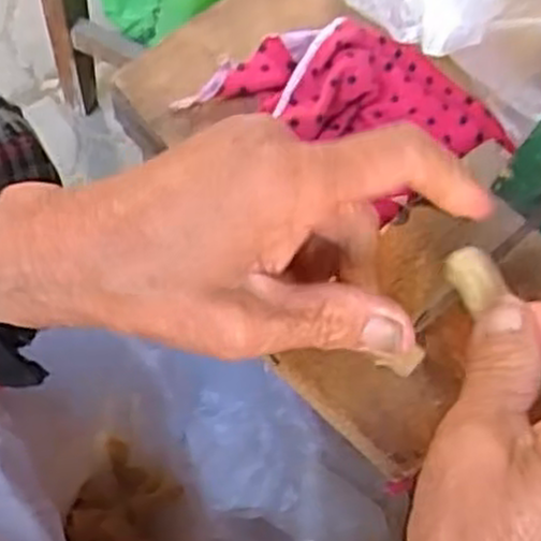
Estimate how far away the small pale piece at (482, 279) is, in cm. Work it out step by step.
Endpoints: (454, 252), (495, 306)
Actual span ≈ 2.3 cm
Span in pixels = √((495 - 454)² + (306 - 252)²) = 68 px
Focal length ≈ 820 px
Distance from the camera = focal length × actual span / span in pixels = 820 × 2.3 / 68 = 27.7 cm
